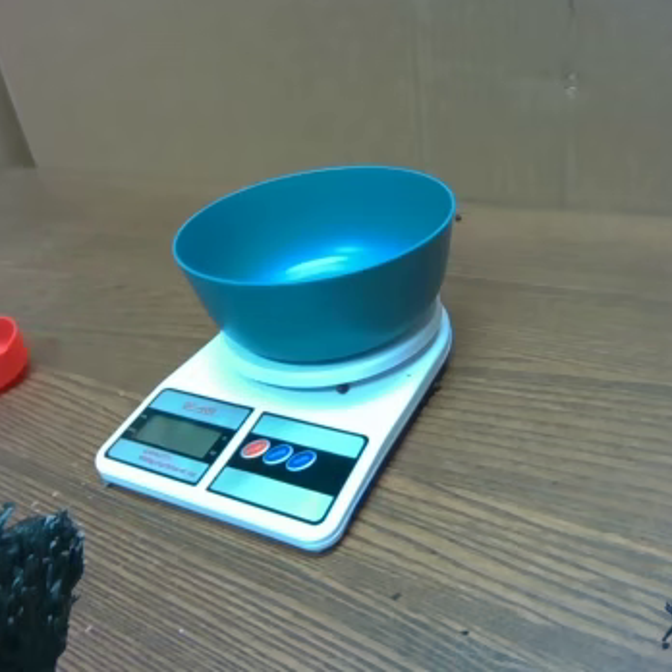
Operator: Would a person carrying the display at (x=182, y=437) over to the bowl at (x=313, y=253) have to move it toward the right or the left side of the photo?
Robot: Right.
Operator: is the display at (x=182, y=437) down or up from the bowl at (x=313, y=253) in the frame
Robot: Down.
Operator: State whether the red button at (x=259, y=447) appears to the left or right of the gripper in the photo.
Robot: Left.
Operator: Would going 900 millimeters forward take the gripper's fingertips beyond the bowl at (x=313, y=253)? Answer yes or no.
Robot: Yes.
